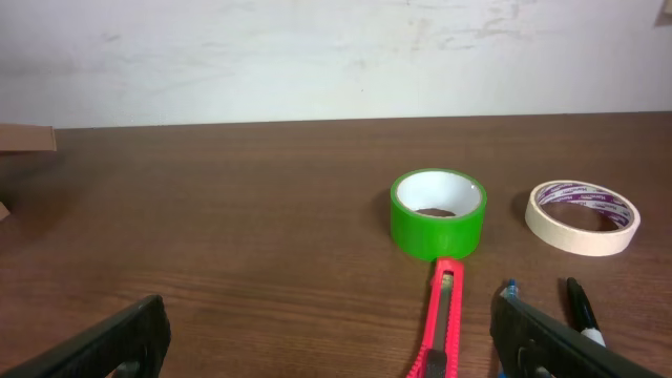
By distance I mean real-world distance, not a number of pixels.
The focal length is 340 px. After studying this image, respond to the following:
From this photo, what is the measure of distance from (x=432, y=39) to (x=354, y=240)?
361 mm

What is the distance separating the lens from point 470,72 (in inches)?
21.65

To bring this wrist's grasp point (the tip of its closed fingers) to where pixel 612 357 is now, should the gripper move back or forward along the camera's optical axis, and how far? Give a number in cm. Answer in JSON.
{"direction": "back", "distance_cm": 3.3}

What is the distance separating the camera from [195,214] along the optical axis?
1.402ft

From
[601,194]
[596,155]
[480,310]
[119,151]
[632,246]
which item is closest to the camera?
[480,310]

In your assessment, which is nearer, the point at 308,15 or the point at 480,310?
the point at 480,310

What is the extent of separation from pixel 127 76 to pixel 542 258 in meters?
0.741

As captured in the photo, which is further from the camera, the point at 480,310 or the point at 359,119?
the point at 359,119

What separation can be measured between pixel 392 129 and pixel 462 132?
0.112 metres

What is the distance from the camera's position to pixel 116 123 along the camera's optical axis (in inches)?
28.49

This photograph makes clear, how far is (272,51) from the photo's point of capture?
22.99 inches

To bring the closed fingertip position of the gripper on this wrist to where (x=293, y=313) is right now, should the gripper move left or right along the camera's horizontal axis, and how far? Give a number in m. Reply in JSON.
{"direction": "left", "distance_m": 0.034}

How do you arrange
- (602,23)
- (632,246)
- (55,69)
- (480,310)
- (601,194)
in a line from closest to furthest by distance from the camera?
1. (480,310)
2. (632,246)
3. (601,194)
4. (602,23)
5. (55,69)

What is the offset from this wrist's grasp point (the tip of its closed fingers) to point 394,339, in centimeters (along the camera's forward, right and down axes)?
(16.7, 4.7, 8.2)

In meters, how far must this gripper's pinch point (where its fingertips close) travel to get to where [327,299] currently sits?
0.215

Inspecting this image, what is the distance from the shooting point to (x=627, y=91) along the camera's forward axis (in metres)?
0.528

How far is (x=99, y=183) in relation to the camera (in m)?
0.524

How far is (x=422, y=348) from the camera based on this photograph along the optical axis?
0.819ft

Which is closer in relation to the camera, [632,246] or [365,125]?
[632,246]

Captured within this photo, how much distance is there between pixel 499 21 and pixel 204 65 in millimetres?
497

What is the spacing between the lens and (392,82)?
1.901 feet

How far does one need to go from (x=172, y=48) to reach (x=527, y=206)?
618 mm

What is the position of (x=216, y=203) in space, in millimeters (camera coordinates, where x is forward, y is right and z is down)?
(446, -152, 20)

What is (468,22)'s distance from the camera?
0.509m

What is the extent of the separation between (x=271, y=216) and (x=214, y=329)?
15.2 cm

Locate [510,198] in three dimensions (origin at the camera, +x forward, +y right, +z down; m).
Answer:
(0.390, 0.204, 0.013)

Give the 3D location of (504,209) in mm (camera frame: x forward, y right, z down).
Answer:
(377, 191, 24)
